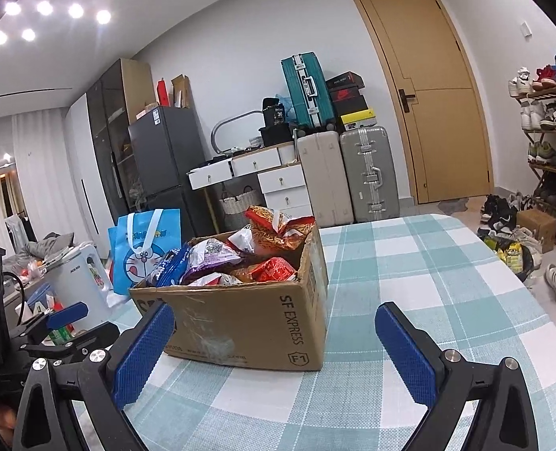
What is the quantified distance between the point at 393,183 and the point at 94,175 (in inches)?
164.69

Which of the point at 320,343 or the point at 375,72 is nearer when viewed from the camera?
the point at 320,343

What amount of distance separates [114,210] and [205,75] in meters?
2.33

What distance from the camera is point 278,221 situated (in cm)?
29.5

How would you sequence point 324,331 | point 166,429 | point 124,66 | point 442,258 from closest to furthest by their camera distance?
point 166,429 < point 324,331 < point 442,258 < point 124,66

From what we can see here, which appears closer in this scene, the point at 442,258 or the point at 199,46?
the point at 442,258

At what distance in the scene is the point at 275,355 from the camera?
0.22 meters

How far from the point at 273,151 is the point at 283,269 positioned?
234.2cm

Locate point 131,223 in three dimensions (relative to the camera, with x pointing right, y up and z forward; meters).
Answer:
(-0.498, 0.013, 0.727)

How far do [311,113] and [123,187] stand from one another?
2.67 m

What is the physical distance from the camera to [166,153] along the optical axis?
2505 millimetres

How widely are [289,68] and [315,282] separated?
8.280 feet

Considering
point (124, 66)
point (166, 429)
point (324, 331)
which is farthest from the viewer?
point (124, 66)

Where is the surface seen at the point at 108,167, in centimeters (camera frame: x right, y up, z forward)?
(-250.2, 90.0, 292.6)

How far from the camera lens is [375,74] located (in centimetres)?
244.5

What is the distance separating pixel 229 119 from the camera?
2876mm

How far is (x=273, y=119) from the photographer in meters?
2.42

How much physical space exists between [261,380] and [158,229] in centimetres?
65.0

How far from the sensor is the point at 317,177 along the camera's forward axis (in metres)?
2.40

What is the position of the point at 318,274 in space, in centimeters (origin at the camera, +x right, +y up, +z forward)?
(4.7, -5.7, 27.6)

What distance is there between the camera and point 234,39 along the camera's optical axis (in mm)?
2530

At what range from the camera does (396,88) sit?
2.44 m
